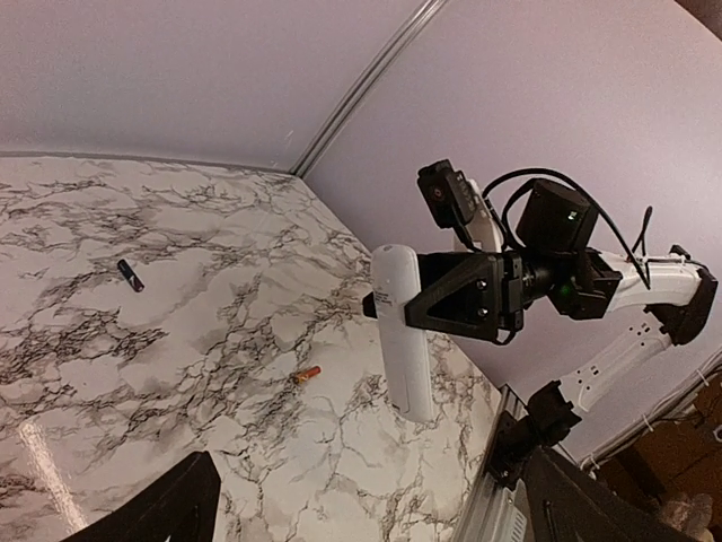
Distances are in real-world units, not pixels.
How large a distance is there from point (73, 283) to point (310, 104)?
25.63 inches

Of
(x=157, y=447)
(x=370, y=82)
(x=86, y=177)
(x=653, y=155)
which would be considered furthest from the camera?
(x=370, y=82)

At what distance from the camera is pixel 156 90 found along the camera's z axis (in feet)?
1.60

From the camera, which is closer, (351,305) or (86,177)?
(86,177)

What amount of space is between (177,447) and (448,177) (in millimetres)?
314

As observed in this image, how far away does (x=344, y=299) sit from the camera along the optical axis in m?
0.64

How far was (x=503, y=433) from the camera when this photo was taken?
60.7 centimetres

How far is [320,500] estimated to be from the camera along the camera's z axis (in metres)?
0.33

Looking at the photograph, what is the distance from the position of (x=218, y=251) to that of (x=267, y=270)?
8.1 cm

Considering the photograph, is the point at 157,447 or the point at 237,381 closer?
the point at 157,447

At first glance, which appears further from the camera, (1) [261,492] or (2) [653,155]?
(2) [653,155]

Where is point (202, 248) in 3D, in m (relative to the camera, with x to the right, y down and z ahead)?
(-0.224, -0.041, 0.483)

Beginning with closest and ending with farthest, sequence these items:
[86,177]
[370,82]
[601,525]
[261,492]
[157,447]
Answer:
[601,525] < [157,447] < [261,492] < [86,177] < [370,82]

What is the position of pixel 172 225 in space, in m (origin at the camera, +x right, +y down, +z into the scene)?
(-0.269, -0.074, 0.474)

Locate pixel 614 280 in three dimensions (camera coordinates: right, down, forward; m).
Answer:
(0.242, 0.002, 0.322)

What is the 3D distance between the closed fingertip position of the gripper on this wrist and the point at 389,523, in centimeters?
33.2

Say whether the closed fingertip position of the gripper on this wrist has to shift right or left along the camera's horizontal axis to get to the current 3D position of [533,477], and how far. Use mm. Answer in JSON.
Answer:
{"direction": "right", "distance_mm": 44}

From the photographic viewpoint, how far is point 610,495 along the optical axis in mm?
61

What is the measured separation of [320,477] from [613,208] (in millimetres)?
713

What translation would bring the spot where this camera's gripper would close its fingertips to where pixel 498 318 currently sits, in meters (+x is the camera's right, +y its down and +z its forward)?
(0.101, -0.022, 0.193)

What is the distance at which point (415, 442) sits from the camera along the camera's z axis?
0.48 meters

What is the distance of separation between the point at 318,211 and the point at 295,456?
0.59 m

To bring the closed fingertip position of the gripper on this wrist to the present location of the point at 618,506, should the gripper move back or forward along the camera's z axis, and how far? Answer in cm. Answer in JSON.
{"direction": "back", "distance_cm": 3.6}

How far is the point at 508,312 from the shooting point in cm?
28.4

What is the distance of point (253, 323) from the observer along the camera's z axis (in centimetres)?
45.1

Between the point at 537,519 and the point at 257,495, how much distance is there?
282 mm

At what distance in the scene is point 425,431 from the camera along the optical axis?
0.51 m
